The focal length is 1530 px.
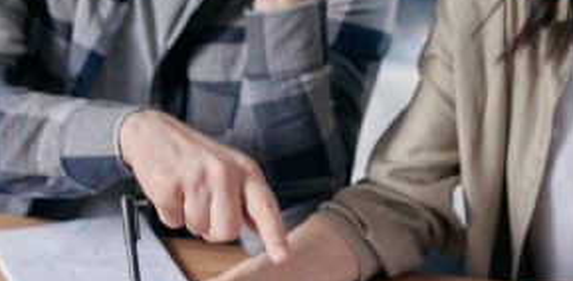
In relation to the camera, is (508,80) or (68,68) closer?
(508,80)

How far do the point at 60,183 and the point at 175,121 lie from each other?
24cm

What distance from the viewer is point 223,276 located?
4.93 feet

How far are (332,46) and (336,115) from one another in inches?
3.4

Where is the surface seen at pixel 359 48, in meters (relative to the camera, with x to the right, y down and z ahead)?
(0.09, -0.11, 1.89)

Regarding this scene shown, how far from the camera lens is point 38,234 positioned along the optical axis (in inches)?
65.5

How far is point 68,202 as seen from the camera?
6.41ft

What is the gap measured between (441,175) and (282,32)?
9.7 inches

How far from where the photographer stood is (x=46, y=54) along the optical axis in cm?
196

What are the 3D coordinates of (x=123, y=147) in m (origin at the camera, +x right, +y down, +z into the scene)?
(-0.17, 0.01, 1.63)

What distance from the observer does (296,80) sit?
177 centimetres

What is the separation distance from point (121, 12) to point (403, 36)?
1308 mm

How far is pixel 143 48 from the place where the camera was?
1919 millimetres

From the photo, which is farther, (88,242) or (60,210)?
(60,210)

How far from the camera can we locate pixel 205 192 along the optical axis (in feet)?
4.92

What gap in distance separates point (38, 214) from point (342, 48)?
0.45m

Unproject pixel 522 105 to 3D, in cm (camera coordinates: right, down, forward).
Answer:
(25, -4, 165)

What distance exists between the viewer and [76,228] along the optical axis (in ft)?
5.54

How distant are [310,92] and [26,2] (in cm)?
40

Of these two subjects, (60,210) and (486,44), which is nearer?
(486,44)

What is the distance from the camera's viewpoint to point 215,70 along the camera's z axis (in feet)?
6.22
